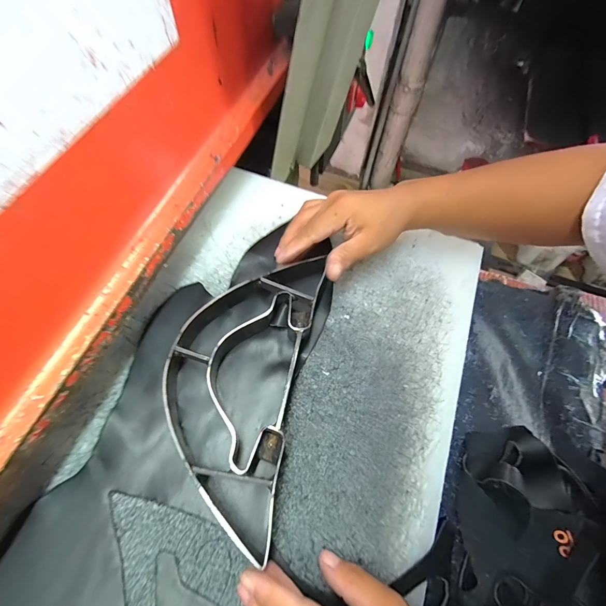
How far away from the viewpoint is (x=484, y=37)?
1201 millimetres

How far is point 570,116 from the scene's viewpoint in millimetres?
1355

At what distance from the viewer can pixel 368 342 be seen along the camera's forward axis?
34.7 cm

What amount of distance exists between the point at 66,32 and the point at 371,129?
1489 millimetres

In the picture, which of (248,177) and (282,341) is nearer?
(282,341)

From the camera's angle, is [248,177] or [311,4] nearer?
[311,4]

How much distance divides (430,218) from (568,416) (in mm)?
240

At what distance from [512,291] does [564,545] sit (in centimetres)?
25.4

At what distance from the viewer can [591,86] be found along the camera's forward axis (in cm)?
123.4

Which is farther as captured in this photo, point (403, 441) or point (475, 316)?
point (475, 316)

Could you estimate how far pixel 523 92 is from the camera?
137.8cm

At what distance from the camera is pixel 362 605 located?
22.5 cm

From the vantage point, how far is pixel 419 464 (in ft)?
0.966

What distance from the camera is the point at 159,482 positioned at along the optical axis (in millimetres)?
278

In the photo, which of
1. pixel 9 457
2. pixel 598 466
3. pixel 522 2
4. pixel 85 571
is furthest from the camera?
pixel 522 2

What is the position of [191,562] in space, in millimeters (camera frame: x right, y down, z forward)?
(-85, 197, 256)

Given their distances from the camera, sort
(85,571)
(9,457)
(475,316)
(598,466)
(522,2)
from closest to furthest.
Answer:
(9,457) → (85,571) → (598,466) → (475,316) → (522,2)

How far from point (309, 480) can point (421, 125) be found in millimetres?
1727

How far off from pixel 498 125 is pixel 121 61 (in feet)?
5.620

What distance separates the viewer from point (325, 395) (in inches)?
12.53

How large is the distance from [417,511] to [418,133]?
174.5cm

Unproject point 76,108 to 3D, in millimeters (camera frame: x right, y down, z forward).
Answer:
(-143, -123, 213)

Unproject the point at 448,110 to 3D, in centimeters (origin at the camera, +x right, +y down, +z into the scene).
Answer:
(63.9, -84.6, 147.6)
